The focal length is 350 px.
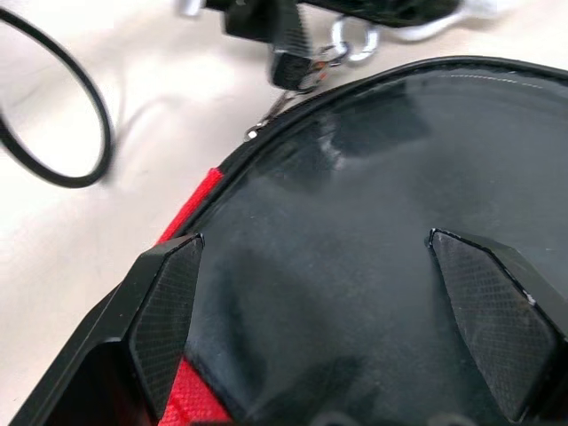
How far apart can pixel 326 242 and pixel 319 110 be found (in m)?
0.054

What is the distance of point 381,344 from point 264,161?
2.85 inches

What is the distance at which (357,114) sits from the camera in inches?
5.31

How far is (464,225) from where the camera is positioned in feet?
0.349

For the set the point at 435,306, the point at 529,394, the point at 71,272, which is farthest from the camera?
the point at 71,272

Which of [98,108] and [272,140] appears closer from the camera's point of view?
[272,140]

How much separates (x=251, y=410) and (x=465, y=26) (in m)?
0.177

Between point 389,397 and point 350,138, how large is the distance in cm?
8.7

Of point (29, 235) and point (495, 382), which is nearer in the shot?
point (495, 382)

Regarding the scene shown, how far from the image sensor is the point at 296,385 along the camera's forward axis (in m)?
0.093

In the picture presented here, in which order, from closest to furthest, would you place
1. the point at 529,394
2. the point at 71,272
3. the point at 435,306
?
the point at 529,394
the point at 435,306
the point at 71,272

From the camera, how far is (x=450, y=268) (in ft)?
0.294

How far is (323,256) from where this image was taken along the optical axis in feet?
0.360

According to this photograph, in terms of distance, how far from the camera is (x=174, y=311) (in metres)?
0.078

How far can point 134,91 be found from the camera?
0.186 metres

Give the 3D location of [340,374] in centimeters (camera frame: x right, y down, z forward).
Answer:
(1.6, 4.3, 9.3)

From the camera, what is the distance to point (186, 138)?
0.162 metres

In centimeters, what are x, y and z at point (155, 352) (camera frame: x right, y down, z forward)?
(-2.4, 2.7, 6.7)

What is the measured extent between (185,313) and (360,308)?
0.049 metres

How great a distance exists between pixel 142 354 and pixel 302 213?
7.0 cm

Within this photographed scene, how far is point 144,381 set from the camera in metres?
0.063

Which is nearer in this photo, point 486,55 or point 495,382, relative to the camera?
point 495,382

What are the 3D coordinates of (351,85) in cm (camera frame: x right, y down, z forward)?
(2.8, -4.9, 13.4)
